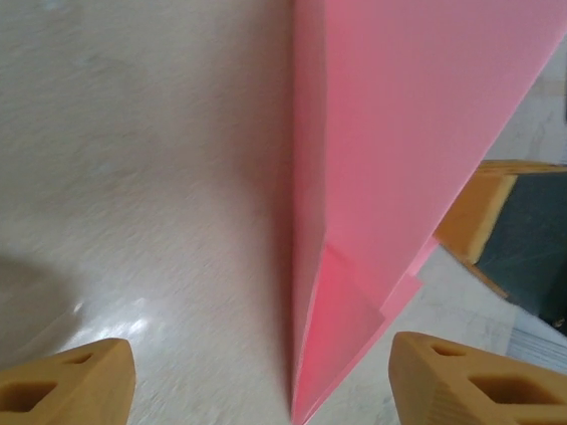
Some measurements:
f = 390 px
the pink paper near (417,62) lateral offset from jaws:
4.5 cm right.
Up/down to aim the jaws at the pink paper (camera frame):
Up.
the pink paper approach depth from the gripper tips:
4.8 cm.
